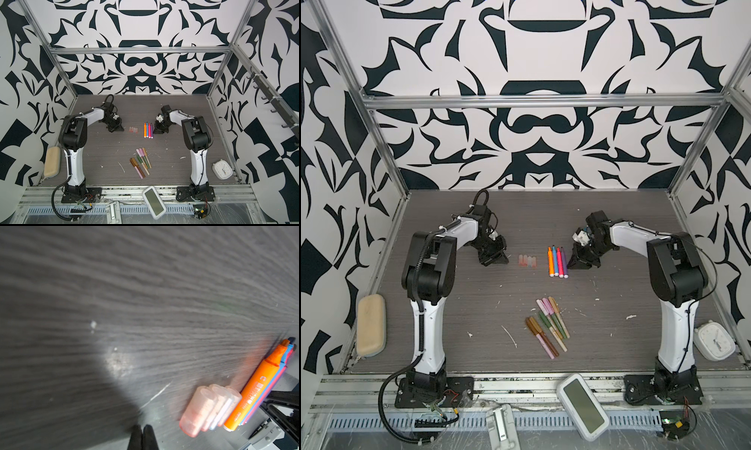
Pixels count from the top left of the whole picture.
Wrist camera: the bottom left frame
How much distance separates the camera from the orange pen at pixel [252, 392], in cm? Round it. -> 17 cm, roughly.
